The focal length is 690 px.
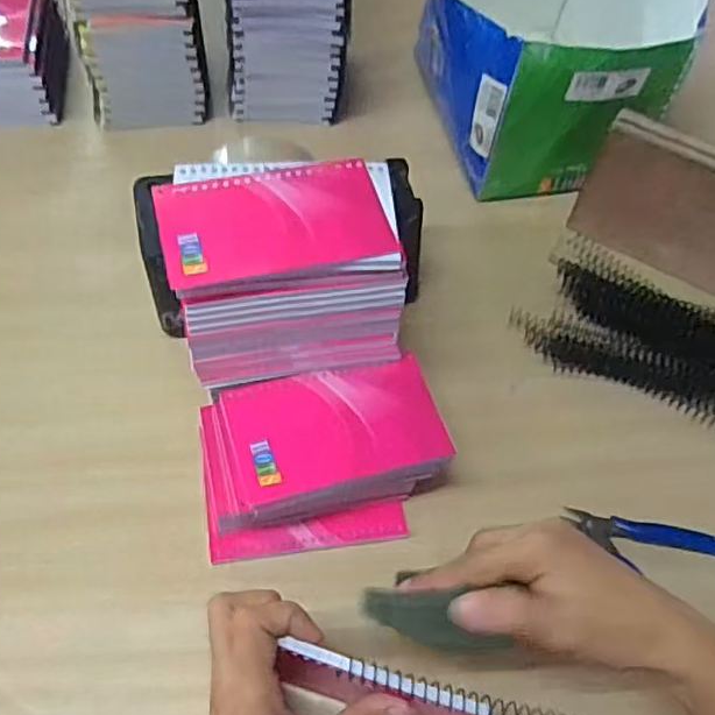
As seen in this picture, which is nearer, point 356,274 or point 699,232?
point 356,274

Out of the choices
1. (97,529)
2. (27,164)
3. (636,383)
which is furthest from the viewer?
(27,164)

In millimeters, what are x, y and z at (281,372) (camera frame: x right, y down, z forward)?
(-50, 12, 445)

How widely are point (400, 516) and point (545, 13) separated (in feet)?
1.928

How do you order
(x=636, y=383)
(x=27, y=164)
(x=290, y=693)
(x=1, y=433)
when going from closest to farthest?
(x=290, y=693), (x=1, y=433), (x=636, y=383), (x=27, y=164)

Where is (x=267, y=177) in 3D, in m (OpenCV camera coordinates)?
(-0.056, -0.106, 0.435)

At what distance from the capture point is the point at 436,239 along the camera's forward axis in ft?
2.002

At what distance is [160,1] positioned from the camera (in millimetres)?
578

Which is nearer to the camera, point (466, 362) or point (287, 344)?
point (287, 344)

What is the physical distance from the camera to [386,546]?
17.60 inches

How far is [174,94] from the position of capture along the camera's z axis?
65.1cm

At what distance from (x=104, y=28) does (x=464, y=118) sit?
0.996 ft

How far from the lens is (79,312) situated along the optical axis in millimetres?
565

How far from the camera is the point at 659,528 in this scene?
0.473 m

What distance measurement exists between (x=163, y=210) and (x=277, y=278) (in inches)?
3.02

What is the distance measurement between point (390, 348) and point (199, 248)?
0.454ft

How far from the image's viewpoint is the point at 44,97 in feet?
2.125

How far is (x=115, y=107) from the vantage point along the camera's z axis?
652mm

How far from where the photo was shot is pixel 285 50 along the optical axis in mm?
620

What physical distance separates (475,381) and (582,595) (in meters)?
0.229

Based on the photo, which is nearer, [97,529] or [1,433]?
[97,529]

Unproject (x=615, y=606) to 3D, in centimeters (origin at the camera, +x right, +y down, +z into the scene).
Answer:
(12.4, 12.2, 32.7)

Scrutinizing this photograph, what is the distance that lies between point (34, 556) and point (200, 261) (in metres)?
0.222
